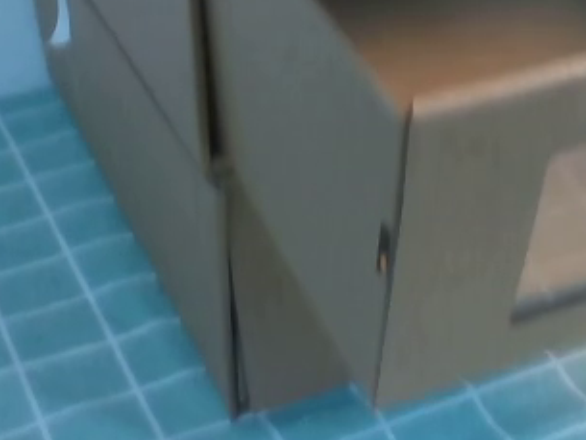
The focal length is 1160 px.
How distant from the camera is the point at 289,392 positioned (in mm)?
529

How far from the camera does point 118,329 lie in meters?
0.584

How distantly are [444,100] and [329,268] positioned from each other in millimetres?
95

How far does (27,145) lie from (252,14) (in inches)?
15.34

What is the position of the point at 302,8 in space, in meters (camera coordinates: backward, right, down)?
(-0.314, 0.003, -0.057)

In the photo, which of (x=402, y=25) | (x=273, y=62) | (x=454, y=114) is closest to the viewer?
(x=454, y=114)

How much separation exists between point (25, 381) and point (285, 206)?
231 mm

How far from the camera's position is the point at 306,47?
1.045 feet

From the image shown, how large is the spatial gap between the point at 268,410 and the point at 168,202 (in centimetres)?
10.6

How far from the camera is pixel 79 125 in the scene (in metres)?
0.701

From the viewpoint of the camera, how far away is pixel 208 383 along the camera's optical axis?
0.552m

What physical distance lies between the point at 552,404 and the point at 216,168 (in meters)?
0.208

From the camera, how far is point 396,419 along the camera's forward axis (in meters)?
0.530

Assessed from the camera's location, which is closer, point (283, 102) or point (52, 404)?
point (283, 102)

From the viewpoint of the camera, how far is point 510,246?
325mm

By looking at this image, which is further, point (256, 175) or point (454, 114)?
point (256, 175)

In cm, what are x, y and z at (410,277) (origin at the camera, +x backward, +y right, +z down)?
(-31.3, 3.2, 1.6)

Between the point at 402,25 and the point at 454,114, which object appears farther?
the point at 402,25

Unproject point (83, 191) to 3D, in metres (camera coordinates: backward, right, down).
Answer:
(-0.673, -0.120, -0.016)

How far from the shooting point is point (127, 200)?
2.049 ft

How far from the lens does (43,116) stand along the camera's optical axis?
73.5cm

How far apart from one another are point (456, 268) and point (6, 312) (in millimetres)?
337

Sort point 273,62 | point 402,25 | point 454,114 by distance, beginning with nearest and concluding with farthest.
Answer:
point 454,114 < point 273,62 < point 402,25
